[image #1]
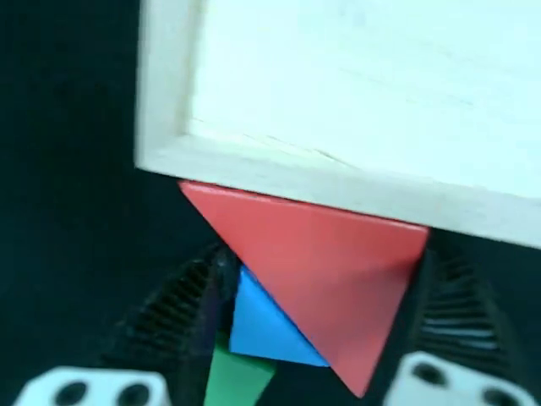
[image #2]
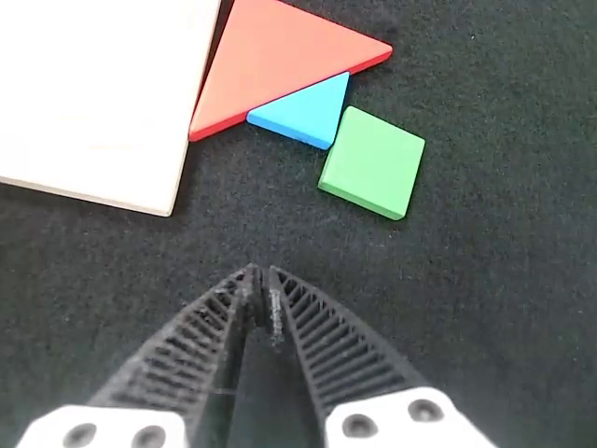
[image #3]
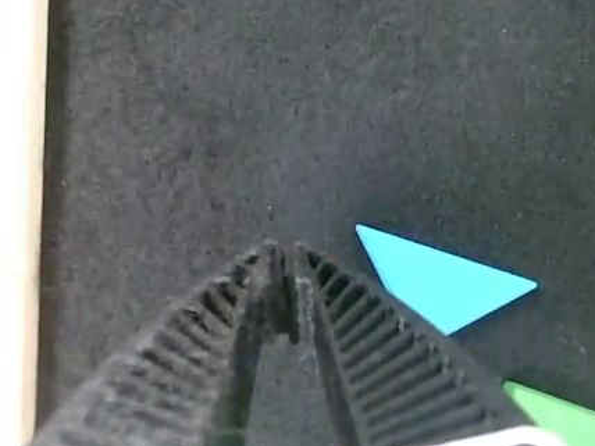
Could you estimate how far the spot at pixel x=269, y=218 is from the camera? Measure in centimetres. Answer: 16.4
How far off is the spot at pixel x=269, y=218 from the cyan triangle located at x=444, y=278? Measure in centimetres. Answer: 4.7
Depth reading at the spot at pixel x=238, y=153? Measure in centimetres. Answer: 16.3
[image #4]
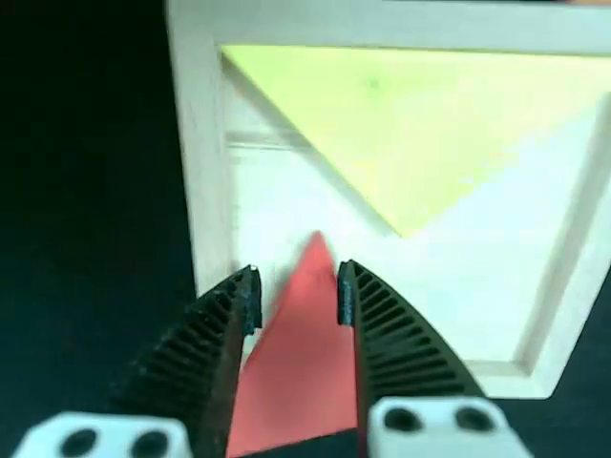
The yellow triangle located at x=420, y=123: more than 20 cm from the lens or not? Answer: no
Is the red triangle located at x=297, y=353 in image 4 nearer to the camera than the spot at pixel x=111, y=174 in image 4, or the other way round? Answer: spot at pixel x=111, y=174 in image 4
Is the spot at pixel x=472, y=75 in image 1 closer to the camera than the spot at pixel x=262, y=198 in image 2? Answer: yes
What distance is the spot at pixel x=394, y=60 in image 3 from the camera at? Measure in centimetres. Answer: 16.3
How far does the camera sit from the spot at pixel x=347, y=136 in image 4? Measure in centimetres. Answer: 12.5
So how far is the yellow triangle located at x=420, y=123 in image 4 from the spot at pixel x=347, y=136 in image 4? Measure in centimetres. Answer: 2.1
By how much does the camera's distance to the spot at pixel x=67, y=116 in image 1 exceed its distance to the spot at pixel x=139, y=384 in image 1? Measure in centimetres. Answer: 3.5
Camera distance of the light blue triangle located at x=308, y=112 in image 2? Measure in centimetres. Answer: 16.7
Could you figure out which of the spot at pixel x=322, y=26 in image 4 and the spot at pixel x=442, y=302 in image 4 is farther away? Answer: spot at pixel x=442, y=302 in image 4
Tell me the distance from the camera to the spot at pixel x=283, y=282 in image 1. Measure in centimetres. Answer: 12.4
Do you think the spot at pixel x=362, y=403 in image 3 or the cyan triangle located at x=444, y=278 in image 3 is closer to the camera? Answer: spot at pixel x=362, y=403 in image 3
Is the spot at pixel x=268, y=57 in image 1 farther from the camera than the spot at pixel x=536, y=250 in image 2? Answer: no
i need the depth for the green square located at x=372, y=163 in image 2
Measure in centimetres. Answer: 16.7
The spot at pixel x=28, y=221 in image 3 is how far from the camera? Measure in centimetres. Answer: 16.0
